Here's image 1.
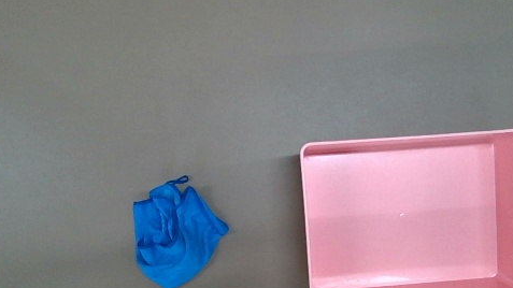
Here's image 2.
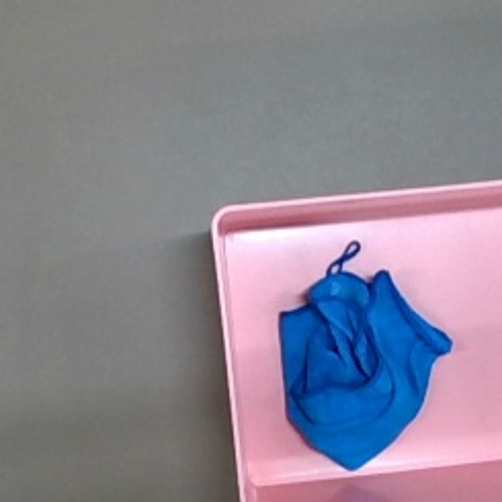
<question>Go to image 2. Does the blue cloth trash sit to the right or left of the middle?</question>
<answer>Right</answer>
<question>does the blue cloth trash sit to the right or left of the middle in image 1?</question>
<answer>Left</answer>
